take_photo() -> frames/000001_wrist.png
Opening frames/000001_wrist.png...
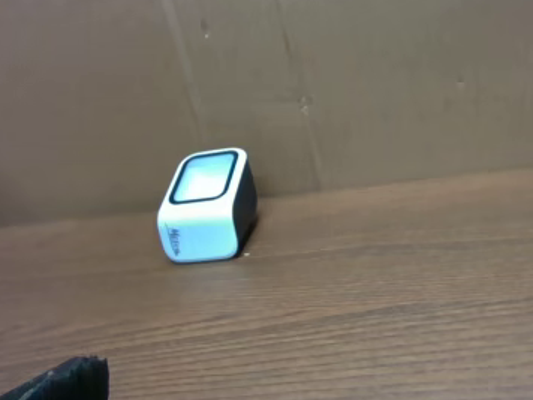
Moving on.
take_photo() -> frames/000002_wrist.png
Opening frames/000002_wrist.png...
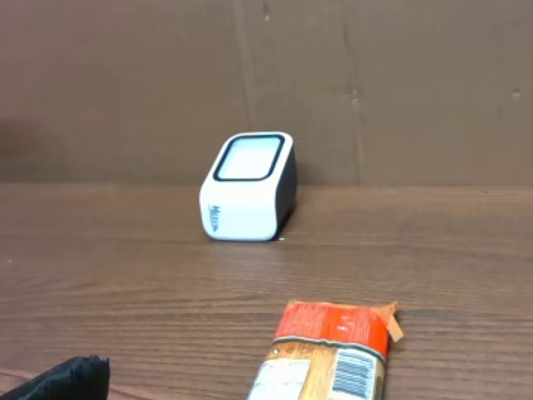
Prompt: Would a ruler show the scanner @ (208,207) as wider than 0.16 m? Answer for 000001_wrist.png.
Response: nope

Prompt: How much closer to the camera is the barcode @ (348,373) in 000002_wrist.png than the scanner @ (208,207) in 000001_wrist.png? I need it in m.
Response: 0.209 m

